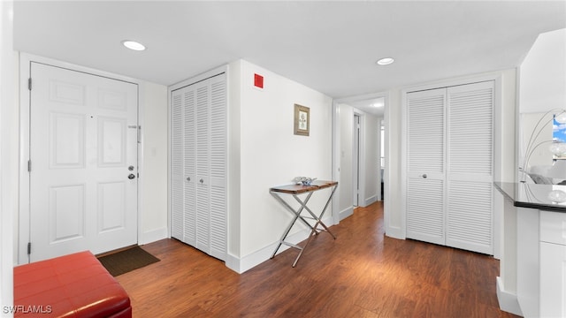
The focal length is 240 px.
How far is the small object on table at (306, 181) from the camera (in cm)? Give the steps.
Edge pixels: (293, 179), (315, 181)
Real size ~ 29.1 cm
Apparent size = sqrt((315 - 293)**2 + (181 - 179)**2) = 22 px
Depth = focal length * real size / apparent size = 240 * 29.1 / 22 = 317.5 cm
